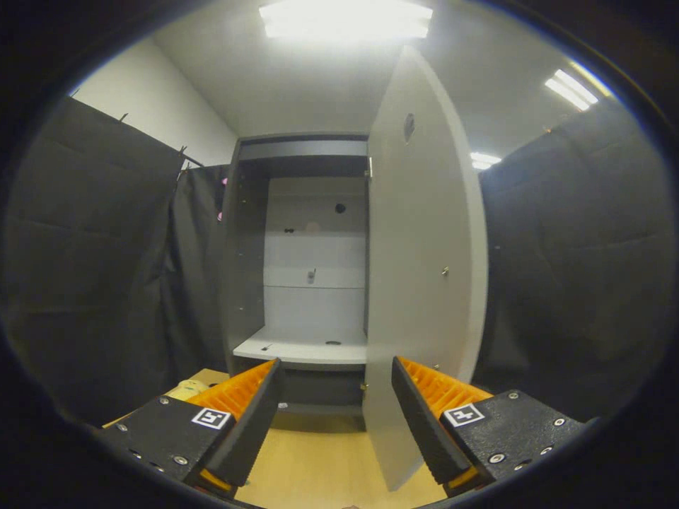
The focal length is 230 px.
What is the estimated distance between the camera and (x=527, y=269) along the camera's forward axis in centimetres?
76.8

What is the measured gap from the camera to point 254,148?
21.69 inches

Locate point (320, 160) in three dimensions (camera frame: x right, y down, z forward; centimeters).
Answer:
(-5.3, -30.4, 60.5)

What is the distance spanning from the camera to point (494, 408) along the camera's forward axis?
5.6cm

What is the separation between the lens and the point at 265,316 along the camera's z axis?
29.17 inches

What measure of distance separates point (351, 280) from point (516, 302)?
78.7 cm

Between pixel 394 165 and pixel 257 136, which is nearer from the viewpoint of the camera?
pixel 394 165

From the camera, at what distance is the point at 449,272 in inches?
6.28

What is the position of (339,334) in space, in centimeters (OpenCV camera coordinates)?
(-0.2, 27.9, 66.5)

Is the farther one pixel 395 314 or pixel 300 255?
pixel 300 255

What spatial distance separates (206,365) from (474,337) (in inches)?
48.09

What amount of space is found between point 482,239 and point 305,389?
0.673 meters

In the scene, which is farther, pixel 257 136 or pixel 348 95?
pixel 348 95

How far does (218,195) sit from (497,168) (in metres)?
1.594

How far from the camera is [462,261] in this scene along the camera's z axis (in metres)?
0.143

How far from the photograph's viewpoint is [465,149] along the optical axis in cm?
13.7

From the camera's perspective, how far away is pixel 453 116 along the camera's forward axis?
0.141 metres
